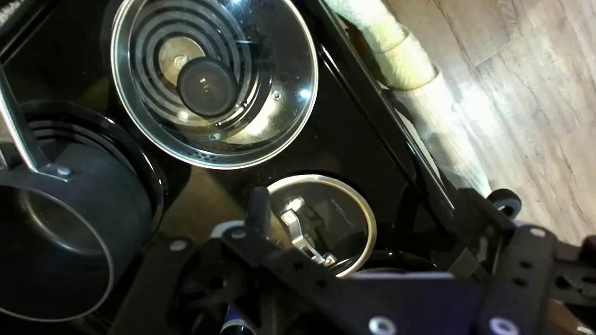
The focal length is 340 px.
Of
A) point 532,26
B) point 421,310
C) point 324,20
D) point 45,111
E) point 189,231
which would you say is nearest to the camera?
point 421,310

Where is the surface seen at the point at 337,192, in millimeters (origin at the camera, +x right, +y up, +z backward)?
(48, -31, -440)

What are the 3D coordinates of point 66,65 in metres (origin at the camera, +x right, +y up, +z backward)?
(-0.261, 0.116, -0.382)

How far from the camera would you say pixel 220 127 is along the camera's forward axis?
40.4cm

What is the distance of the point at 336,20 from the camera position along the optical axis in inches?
13.97

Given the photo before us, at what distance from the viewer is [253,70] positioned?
14.60 inches

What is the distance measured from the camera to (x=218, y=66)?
287 mm

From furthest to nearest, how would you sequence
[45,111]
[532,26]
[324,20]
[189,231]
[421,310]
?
1. [532,26]
2. [189,231]
3. [45,111]
4. [324,20]
5. [421,310]

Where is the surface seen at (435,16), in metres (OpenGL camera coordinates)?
(0.467, 0.529, -1.184)

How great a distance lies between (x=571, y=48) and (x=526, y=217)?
700 millimetres

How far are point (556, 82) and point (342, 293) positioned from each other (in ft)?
5.090

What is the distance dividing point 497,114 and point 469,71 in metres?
0.215

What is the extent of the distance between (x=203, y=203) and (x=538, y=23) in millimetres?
1320

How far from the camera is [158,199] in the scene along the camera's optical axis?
1.464 feet

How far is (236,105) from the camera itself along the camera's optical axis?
1.271 feet

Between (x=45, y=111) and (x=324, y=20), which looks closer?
(x=324, y=20)

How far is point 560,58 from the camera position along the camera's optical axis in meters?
1.230

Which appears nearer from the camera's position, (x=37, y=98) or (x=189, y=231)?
(x=37, y=98)

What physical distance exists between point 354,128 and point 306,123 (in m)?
0.057

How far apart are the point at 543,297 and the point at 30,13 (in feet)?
1.566

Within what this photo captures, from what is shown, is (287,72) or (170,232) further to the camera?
(170,232)

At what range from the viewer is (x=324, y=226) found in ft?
1.531

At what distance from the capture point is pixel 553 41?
3.960ft
